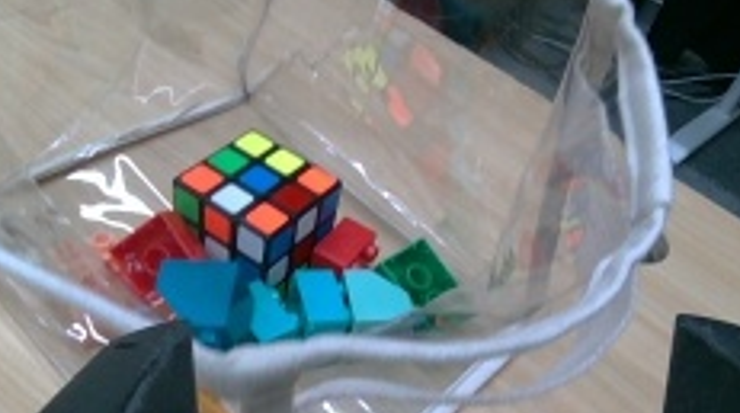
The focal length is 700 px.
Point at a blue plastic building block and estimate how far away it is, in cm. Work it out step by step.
Pixel: (203, 286)
Edges: (171, 304), (248, 304)
Size in pixels = 248 - 171 = 77 px
True size ≈ 3.1 cm
Depth = focal length · true size / size in pixels = 700 · 3.1 / 77 = 28.2 cm
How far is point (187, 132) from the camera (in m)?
0.418
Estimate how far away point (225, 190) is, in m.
0.309
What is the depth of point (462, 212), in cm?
42.0
